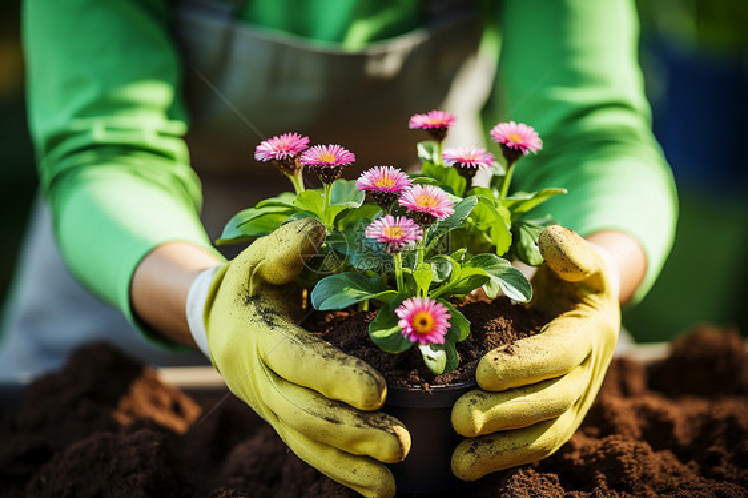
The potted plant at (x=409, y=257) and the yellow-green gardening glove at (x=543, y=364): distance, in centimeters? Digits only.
11

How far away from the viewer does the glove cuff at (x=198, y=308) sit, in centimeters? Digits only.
81

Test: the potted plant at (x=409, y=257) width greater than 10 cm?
Yes.

